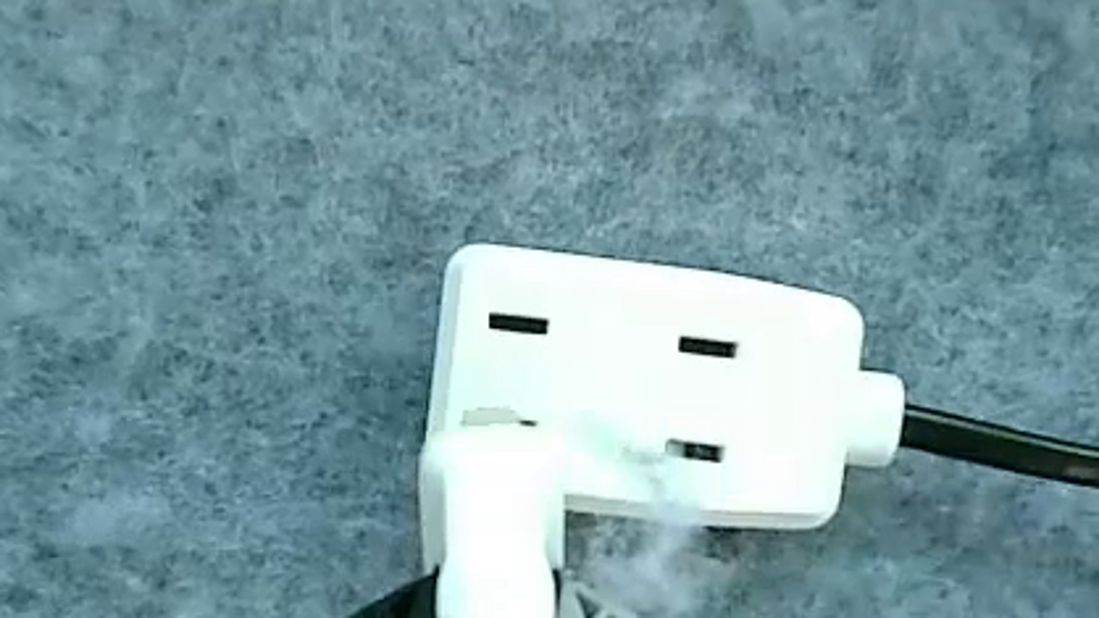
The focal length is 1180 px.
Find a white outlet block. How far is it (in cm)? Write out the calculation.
Position in the image: (705, 398)
Edge pixels: (434, 365), (901, 421)
Size in pixels = √((901 − 434)² + (421 − 365)²) = 470 px
Actual size ≈ 5.7 cm
Depth = focal length × actual size / size in pixels = 1180 × 5.7 / 470 = 14.3 cm
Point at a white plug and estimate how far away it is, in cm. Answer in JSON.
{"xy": [490, 477], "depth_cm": 12.4}
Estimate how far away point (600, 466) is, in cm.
13.9
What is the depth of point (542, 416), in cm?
13.8
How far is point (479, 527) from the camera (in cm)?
12.1
